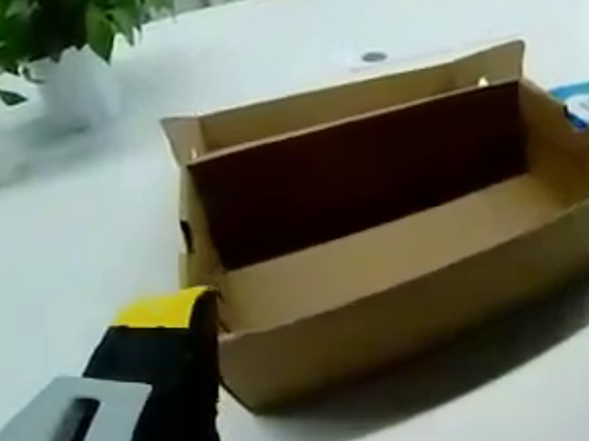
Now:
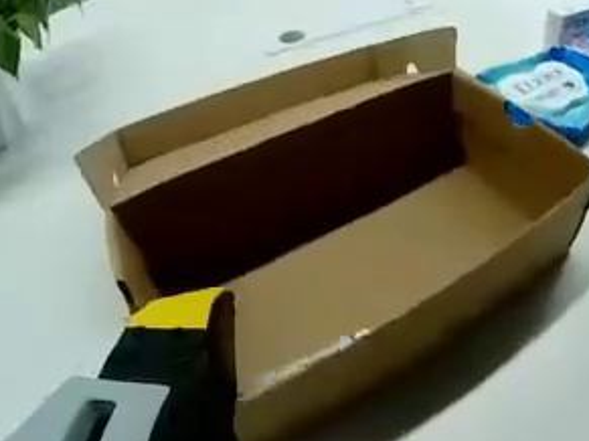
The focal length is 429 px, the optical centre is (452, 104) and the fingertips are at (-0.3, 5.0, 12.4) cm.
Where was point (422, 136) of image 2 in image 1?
[489, 141]
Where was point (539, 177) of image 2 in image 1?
out of view
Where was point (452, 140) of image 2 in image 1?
[519, 149]
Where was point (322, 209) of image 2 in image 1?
[388, 198]
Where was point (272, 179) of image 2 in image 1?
[342, 161]
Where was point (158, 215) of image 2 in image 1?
[231, 181]
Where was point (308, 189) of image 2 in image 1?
[376, 176]
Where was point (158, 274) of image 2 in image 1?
[221, 240]
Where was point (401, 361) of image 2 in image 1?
[442, 329]
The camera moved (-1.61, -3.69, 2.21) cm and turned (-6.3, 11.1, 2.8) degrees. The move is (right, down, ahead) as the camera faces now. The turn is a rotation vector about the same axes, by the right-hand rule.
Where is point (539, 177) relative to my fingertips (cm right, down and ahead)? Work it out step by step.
Match in image 1: out of view, so can't triangulate
Depth by eye ~ 31.4 cm
Right of the camera = (x - centre x) * depth / focal length = (539 - 452) * 31.4 / 429 = 6.4 cm
Down from the camera = (y - centre y) * depth / focal length = (177 - 104) * 31.4 / 429 = 5.3 cm
Offset = (right, down, depth) - fingertips = (6.4, 5.3, 31.4) - (-0.3, 5.0, 12.4) = (6.7, 0.3, 19.0) cm
Is that point where the fingertips would close? no
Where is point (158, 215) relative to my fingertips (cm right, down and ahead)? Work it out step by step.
Match in image 1: (231, 181)
Lens distortion: too large to triangulate
Depth by eye ~ 22.4 cm
Right of the camera ~ -19.1 cm
Down from the camera ~ 7.2 cm
Offset = (right, down, depth) - fingertips = (-19.1, 7.2, 22.4) - (-0.3, 5.0, 12.4) = (-18.8, 2.2, 10.0) cm
Is that point where the fingertips would close? no
